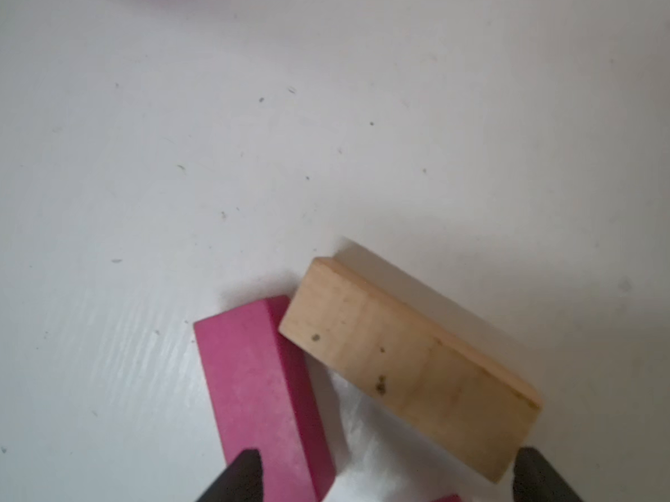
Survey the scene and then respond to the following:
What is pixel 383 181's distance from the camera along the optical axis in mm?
122

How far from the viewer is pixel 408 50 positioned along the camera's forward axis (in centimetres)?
12.1

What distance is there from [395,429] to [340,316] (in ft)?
0.141

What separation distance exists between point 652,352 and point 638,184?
0.046 meters

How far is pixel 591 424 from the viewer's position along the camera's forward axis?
10.3cm

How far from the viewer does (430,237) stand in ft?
0.385

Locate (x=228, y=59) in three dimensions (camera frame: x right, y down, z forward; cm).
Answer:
(-3.6, -6.3, 14.0)

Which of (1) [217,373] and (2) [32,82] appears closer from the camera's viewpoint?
(1) [217,373]

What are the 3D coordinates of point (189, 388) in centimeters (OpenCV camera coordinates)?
(-5.1, 4.6, 14.2)

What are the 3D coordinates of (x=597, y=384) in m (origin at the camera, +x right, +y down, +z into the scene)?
(0.079, 0.037, 0.103)

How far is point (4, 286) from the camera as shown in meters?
0.170

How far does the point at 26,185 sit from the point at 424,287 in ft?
0.532

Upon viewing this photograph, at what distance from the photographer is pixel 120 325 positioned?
152mm

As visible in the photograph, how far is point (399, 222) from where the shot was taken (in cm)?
12.0

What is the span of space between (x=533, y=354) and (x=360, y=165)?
7.8cm

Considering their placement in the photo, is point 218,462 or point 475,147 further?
point 218,462

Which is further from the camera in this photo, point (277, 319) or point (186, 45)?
point (186, 45)

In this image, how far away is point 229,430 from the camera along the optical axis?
125 mm

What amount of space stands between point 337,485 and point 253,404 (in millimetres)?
40

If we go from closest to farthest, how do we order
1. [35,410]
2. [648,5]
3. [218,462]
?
[648,5] < [218,462] < [35,410]

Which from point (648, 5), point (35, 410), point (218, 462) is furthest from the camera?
point (35, 410)

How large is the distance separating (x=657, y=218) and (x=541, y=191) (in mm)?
33

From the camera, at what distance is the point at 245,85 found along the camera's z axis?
13.8 centimetres
